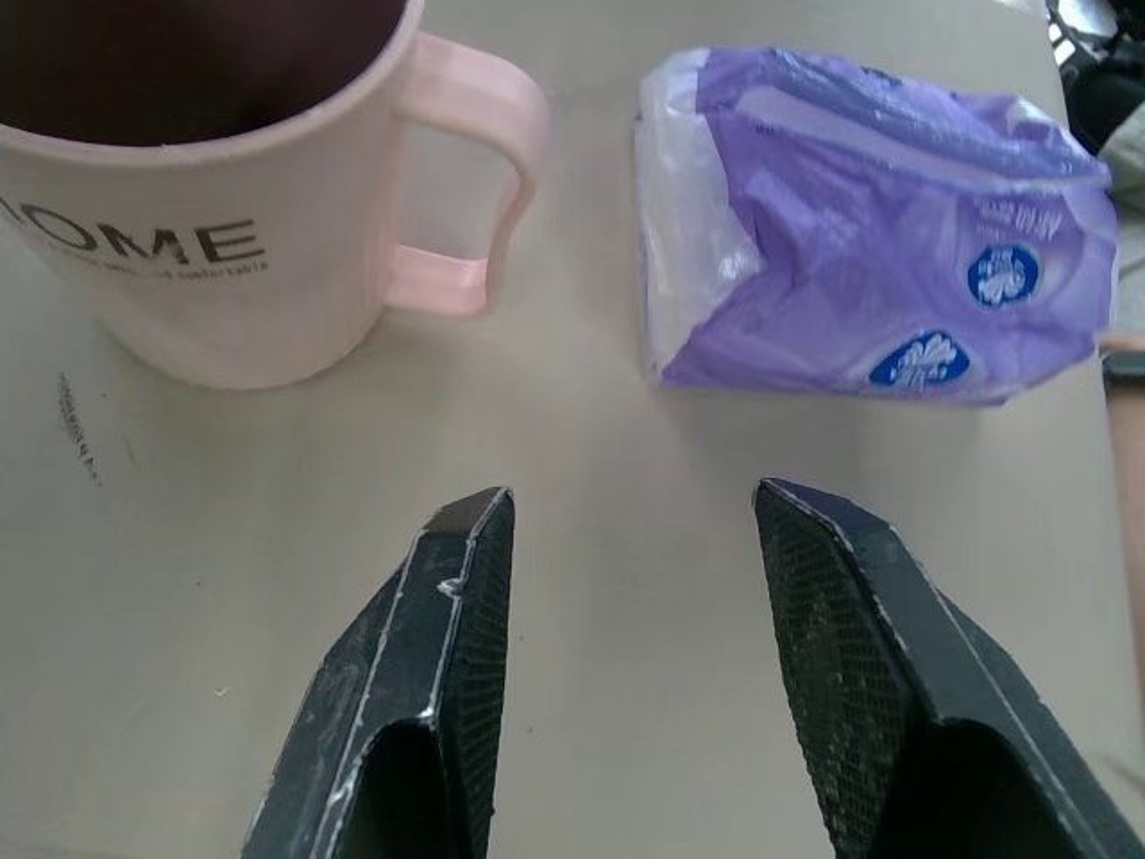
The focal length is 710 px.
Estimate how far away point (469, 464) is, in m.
0.182
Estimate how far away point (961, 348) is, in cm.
18.5
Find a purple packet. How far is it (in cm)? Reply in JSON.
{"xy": [877, 253], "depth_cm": 17.0}
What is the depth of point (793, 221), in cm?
16.5
